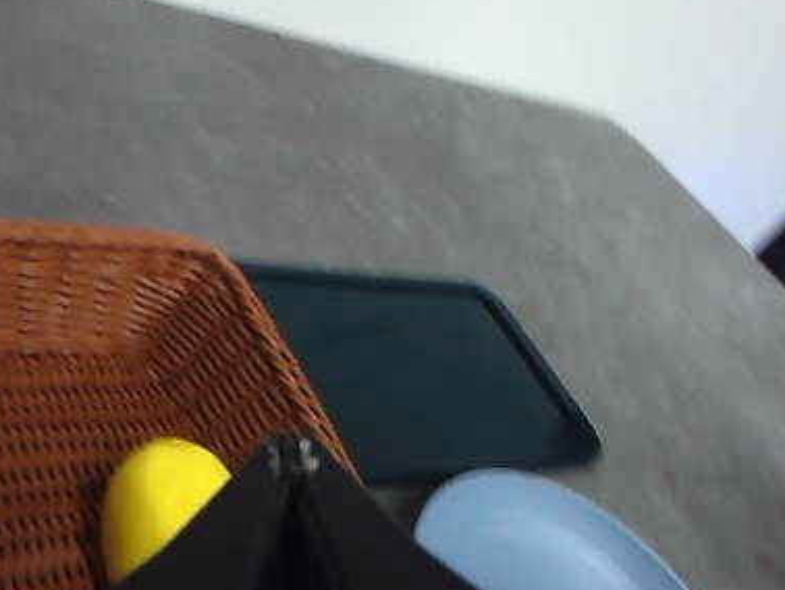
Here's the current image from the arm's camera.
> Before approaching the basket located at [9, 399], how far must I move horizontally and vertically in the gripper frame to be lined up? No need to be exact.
Shift 0.12 m left and 0.12 m down.
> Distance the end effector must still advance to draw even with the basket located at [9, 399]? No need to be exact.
Still 0.25 m.
